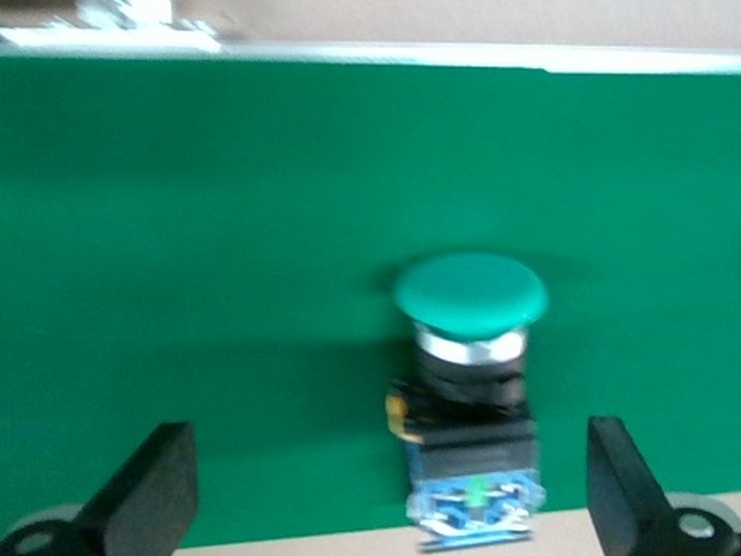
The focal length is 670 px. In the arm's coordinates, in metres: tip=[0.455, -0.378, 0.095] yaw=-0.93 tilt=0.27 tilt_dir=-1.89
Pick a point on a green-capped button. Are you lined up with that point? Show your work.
Green-capped button: pixel (471, 392)
Spot straight below the gripper: (383, 362)
Offset right in the picture ≈ 0.025 m
Offset up in the picture ≈ -0.007 m
Picture right, in the arm's axes = (cos(yaw), sin(yaw)) = (cos(-0.93), sin(-0.93)) = (0.598, -0.802)
Picture up, in the arm's axes = (-sin(yaw), cos(yaw)) = (0.802, 0.598)
Move = offset right × picture right + offset up × picture up = 0.025 × (0.598, -0.802) + (-0.007) × (0.802, 0.598) = (0.009, -0.024) m
New position = tip + move = (0.455, -0.378) + (0.009, -0.024) = (0.464, -0.402) m
Length of the move = √(0.009² + (-0.024)²) = 0.026 m
Lined up (within 0.02 m)? 0.026 ≥ 0.02, so no
